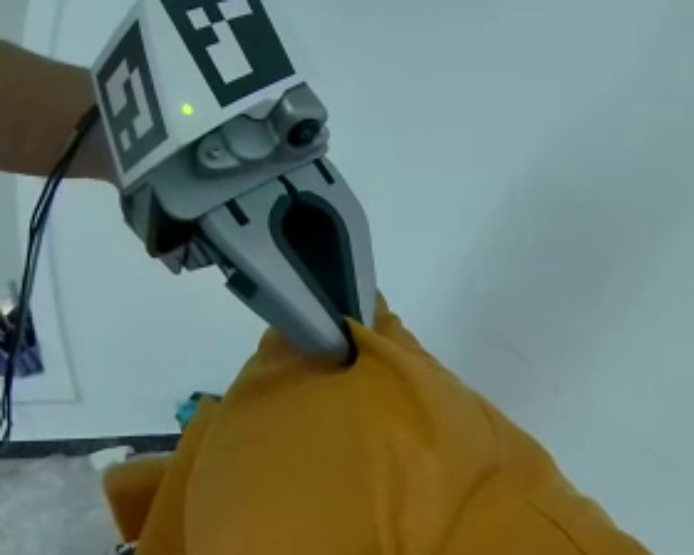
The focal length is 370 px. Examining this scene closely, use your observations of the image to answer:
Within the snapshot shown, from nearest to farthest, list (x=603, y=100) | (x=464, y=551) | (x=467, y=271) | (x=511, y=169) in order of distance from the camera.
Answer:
(x=464, y=551) < (x=603, y=100) < (x=511, y=169) < (x=467, y=271)

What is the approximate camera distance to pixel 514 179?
587 millimetres

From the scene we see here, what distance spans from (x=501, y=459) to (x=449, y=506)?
30 millimetres

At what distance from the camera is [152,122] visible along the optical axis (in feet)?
0.500

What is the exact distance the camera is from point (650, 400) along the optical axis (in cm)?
32.2

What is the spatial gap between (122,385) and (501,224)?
1379 mm

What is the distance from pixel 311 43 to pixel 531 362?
110.7cm

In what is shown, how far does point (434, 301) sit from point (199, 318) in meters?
0.892

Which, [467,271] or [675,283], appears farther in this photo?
[467,271]

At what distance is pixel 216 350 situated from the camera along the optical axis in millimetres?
1366

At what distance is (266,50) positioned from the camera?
0.595 feet

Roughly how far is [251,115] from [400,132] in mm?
856

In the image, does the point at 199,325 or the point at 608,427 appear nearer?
the point at 608,427

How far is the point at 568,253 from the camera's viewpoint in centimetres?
47.1

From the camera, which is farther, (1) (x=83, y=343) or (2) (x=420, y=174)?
(1) (x=83, y=343)

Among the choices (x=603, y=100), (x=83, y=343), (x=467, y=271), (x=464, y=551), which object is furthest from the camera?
(x=83, y=343)

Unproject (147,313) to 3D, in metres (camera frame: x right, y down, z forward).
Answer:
(-0.695, 0.100, 1.254)

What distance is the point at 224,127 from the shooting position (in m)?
0.181

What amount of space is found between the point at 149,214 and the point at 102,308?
1.263 metres

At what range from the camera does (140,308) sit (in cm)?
124.2

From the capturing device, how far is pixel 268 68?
0.595 feet

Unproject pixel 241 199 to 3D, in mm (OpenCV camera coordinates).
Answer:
(-53, -40, 193)

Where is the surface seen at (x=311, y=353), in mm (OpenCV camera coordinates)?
(-19, 39, 194)
